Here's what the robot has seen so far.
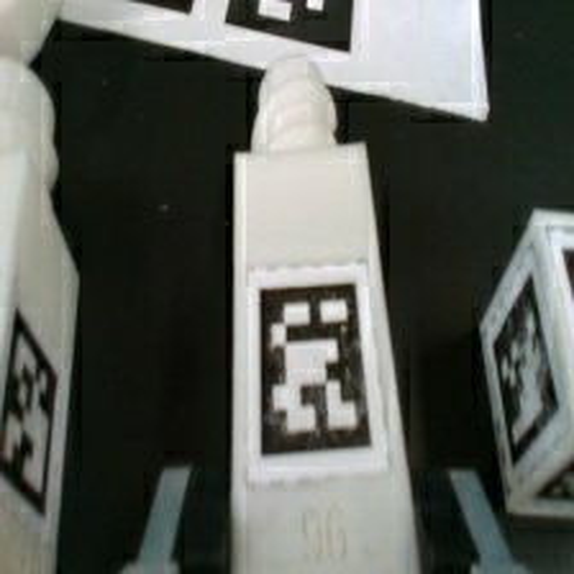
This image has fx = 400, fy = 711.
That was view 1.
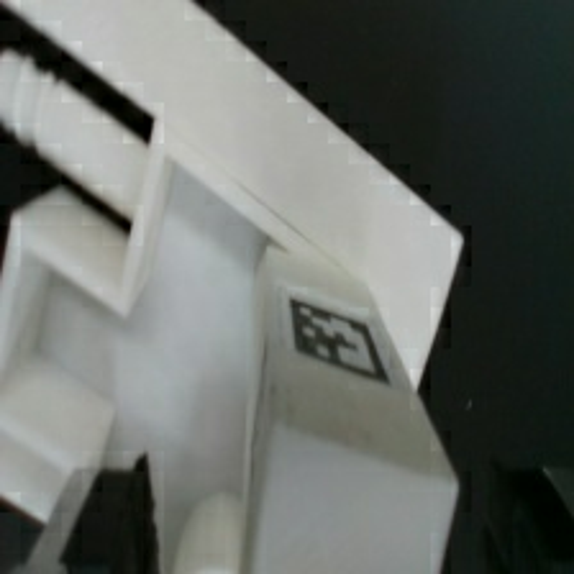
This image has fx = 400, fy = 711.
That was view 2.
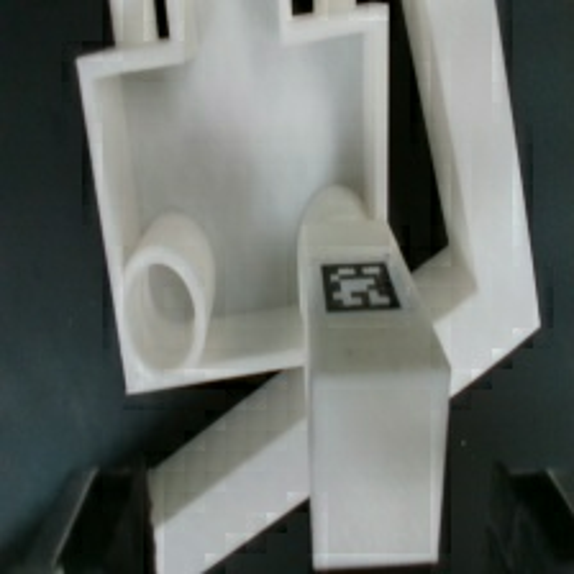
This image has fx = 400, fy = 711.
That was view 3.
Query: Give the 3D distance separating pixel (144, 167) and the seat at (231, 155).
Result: About 3.6 cm apart.
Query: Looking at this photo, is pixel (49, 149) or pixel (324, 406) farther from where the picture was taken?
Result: That would be pixel (49, 149).
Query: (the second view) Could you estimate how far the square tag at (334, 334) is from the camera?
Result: Somewhere near 9.2 cm.
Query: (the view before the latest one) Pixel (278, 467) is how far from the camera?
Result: It's about 6.3 cm away.
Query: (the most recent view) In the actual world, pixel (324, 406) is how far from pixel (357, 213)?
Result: Looks like 7.1 cm.
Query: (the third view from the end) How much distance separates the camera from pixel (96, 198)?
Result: Close to 12.5 cm.
